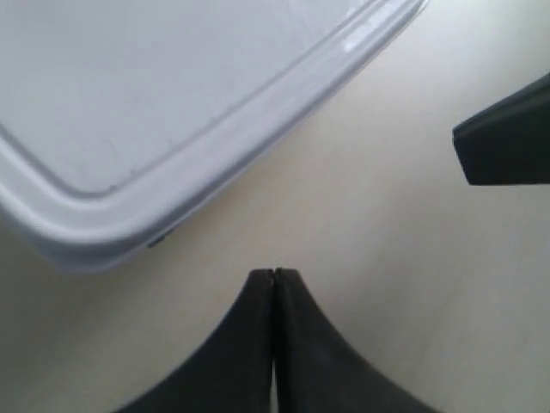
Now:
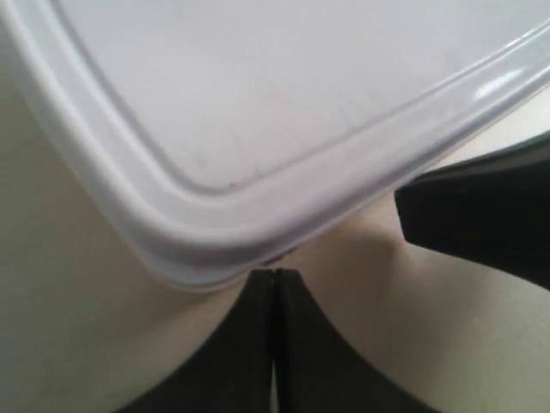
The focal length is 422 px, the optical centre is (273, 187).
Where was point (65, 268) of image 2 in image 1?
out of view
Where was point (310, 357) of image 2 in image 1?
on the gripper
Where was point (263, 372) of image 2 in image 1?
on the gripper
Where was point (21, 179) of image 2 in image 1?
out of view
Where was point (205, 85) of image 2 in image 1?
out of view
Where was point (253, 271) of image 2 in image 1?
on the gripper
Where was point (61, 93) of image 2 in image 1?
out of view
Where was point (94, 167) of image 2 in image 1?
out of view
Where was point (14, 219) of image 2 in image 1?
out of view
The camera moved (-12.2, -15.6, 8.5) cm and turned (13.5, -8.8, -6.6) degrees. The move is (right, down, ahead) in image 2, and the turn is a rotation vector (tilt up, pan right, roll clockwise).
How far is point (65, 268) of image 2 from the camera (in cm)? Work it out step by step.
Match in image 1: out of view, so can't triangulate
Estimated depth ≈ 13.8 cm
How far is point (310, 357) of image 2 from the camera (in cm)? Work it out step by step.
Match in image 1: it moves with the camera, so can't triangulate
Estimated depth ≈ 7.4 cm
